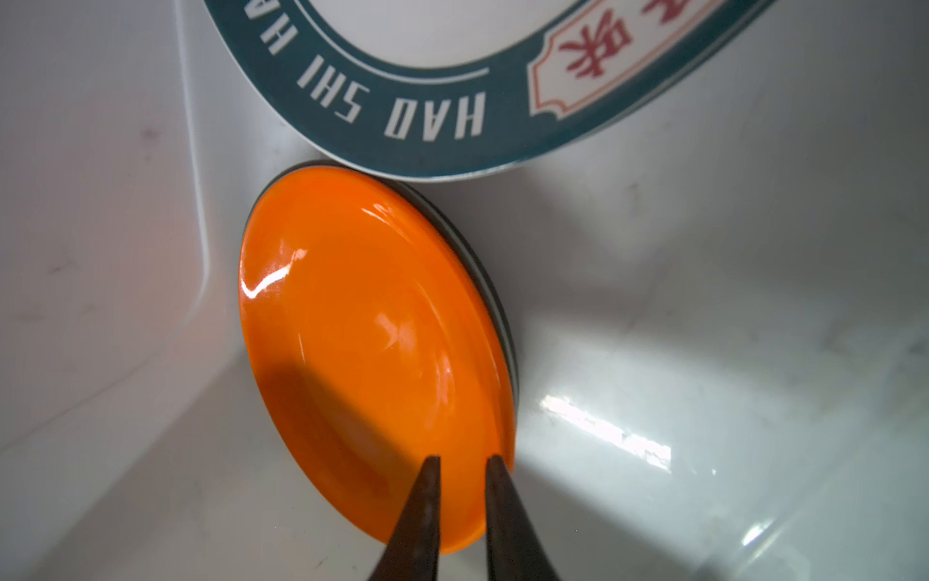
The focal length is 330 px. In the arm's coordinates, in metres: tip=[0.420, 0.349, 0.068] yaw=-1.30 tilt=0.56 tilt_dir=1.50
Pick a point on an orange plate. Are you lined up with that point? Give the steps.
Orange plate: pixel (371, 321)
Spot straight below the gripper: (485, 434)
Offset right in the image: about -0.057 m
Offset up in the image: about 0.023 m
Image right, in the arm's axes = (cos(yaw), sin(yaw)) = (cos(-1.30), sin(-1.30)) = (0.267, -0.964)
Image up, in the arm's axes = (-sin(yaw), cos(yaw)) = (0.964, 0.267)
Move = offset right * image right + offset up * image up = -0.057 * (0.267, -0.964) + 0.023 * (0.964, 0.267) = (0.007, 0.061) m
Target = tip + move = (0.420, 0.349) + (0.007, 0.061) = (0.427, 0.410) m
Length of the move = sqrt(0.007^2 + 0.061^2) = 0.061 m
Lined up (within 0.02 m)? 0.061 >= 0.02, so no
